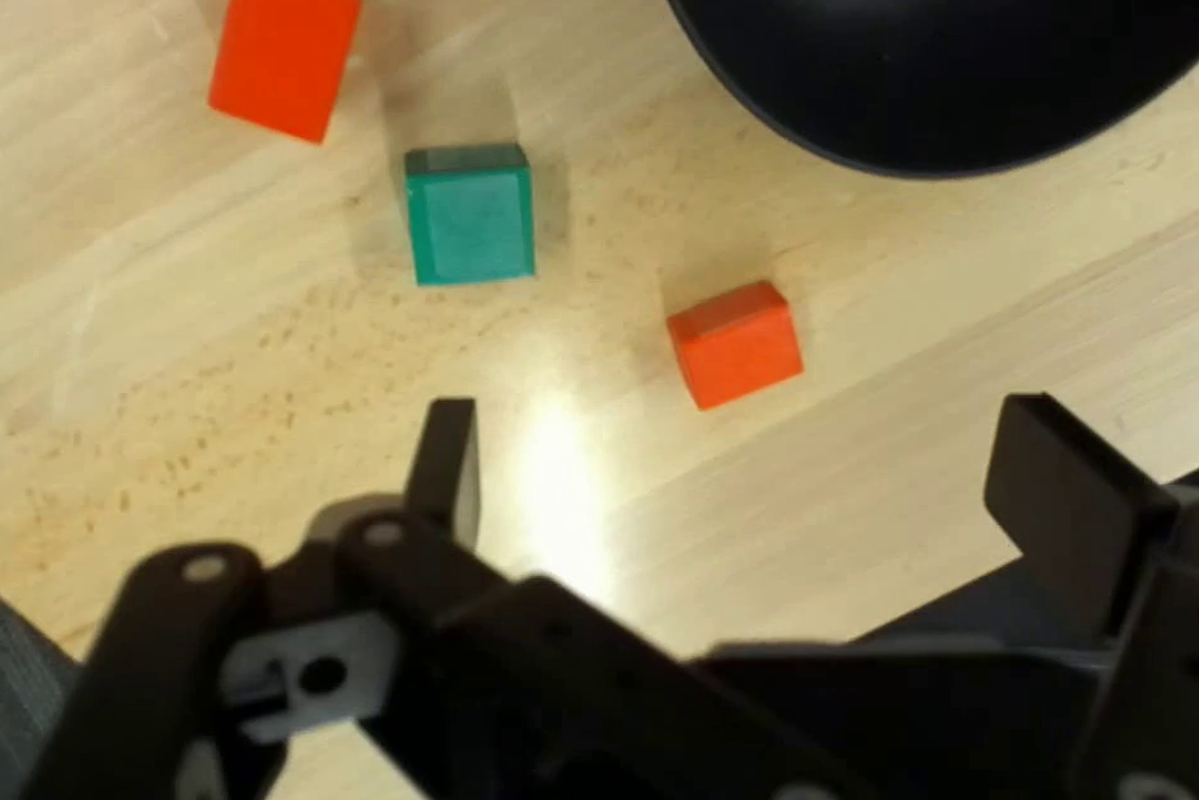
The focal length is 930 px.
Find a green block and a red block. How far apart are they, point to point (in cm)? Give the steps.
Green block: at (465, 181), depth ≈ 24.9 cm
Red block: at (291, 9), depth ≈ 21.0 cm
Gap across the image ≈ 4.5 cm
Depth gap = 24.9 - 21.0 = 3.9 cm
Straight-line distance = √(gap across the image² + depth gap²) = √(4.5² + 3.9²) = 6.0 cm
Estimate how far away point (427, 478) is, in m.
0.13
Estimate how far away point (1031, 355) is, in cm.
34.9
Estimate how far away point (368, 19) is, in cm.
24.9
